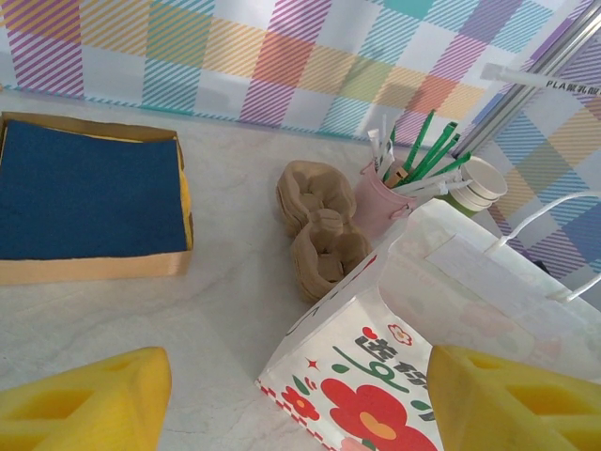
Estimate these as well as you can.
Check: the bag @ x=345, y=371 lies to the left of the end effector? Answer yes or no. No.
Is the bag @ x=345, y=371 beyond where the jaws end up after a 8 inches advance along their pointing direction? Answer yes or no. No.
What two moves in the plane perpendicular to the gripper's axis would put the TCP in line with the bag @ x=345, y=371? 1.6 inches to the right and 6.4 inches down.
